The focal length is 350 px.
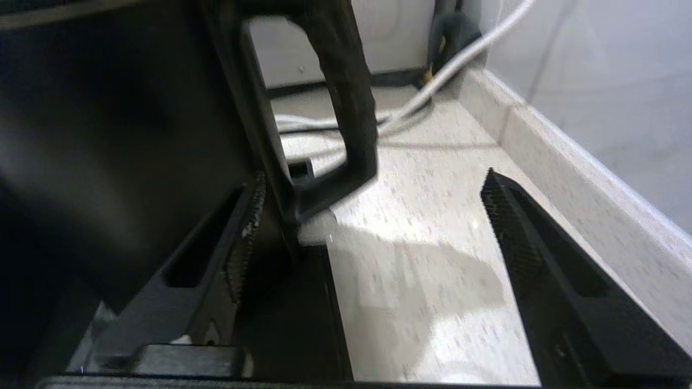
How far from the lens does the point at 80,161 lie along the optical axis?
130 mm

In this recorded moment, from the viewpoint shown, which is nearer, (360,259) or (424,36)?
(360,259)

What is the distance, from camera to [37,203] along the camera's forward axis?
0.433ft

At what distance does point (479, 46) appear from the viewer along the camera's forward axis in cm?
28.8

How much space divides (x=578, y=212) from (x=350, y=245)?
16.8 centimetres

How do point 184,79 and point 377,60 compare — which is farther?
point 377,60

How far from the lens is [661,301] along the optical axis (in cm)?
20.0

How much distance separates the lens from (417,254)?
253 mm

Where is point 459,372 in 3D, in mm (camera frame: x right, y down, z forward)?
(64, 100, 193)

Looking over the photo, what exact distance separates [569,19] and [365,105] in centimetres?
20.1

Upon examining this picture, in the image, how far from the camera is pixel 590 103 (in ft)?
0.81

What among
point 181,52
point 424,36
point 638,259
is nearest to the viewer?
point 181,52

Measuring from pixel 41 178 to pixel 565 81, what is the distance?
1.063 ft

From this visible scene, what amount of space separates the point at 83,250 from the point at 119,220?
0.066 ft

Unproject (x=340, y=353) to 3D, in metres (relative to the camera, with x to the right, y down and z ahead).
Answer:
(-0.003, 0.088, 0.194)

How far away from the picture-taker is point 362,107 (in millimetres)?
159

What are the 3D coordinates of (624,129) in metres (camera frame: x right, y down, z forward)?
(0.182, -0.043, 0.226)

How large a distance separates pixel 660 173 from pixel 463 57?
165 millimetres

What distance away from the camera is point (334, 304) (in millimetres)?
212

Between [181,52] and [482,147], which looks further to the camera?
[482,147]

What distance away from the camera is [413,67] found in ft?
1.36

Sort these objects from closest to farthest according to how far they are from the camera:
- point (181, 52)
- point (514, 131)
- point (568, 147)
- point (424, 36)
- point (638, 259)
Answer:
point (181, 52)
point (638, 259)
point (568, 147)
point (514, 131)
point (424, 36)

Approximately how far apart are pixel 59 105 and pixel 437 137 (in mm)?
299
